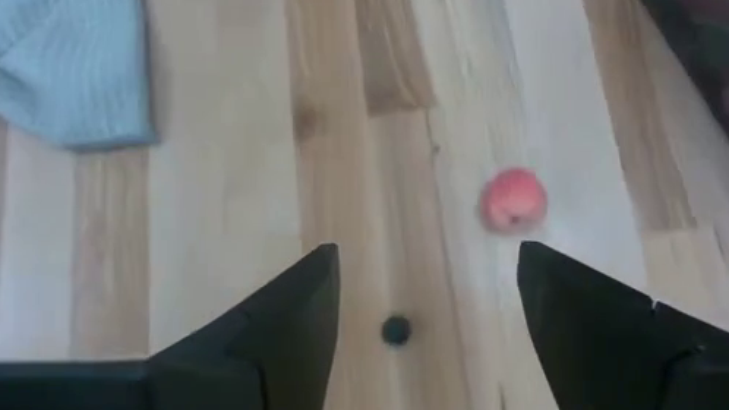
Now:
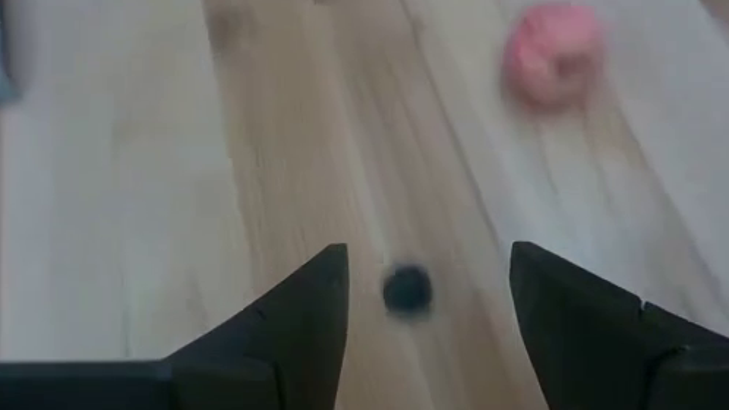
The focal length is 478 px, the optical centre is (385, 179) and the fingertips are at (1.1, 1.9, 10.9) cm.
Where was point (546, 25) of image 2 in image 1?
[510, 190]
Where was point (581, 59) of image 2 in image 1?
[526, 216]
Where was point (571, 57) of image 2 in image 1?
[520, 214]
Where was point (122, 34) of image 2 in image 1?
[232, 112]
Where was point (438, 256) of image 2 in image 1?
[420, 309]
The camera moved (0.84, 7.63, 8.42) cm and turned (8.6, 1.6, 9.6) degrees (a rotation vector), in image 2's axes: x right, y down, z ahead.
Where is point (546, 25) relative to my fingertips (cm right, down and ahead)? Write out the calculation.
Same point in image 1: (510, 190)
Lens distortion: small
Without the rotation = (510, 190) rotated by (-8.6, -1.6, -9.6) degrees = (503, 242)
Parallax in y = 242 − 25 = 217 px
Pixels from centre = 242 − 179 = 63 px
Depth = (focal length × move down − pixels from centre × move ahead) ÷ parallax = (478 × 7.63 − 63 × 8.42) ÷ 217 = (3647.14 − 530.46) ÷ 217 = 3116.68 ÷ 217 = 14.4 cm
Right of the camera = (x − centre x) × depth ÷ focal length = (546 − 385) × 14.4 ÷ 478 = 4.9 cm
Down from the camera = (y − centre y) × depth ÷ focal length = (25 − 179) × 14.4 ÷ 478 = -4.6 cm
From the fingertips = (right, down, depth) − fingertips = (4.9, -4.6, 14.4) − (1.1, 1.9, 10.9) = (3.8, -6.5, 3.5) cm
Would closing now pinch that exact spot? no
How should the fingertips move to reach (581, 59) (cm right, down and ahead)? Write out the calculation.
Same point in image 1: (526, 216)
Lens distortion: small
Without the rotation = (526, 216) rotated by (-8.6, -1.6, -9.6) degrees = (524, 265)
Parallax in y = 265 − 59 = 206 px
Pixels from centre = 265 − 179 = 86 px
Depth = (focal length × move down − pixels from centre × move ahead) ÷ parallax = (478 × 7.63 − 86 × 8.42) ÷ 206 = (3647.14 − 724.12) ÷ 206 = 2923.02 ÷ 206 = 14.2 cm
Right of the camera = (x − centre x) × depth ÷ focal length = (581 − 385) × 14.2 ÷ 478 = 5.8 cm
Down from the camera = (y − centre y) × depth ÷ focal length = (59 − 179) × 14.2 ÷ 478 = -3.6 cm
From the fingertips = (right, down, depth) − fingertips = (5.8, -3.6, 14.2) − (1.1, 1.9, 10.9) = (4.7, -5.5, 3.3) cm
Would closing now pinch that exact spot? no
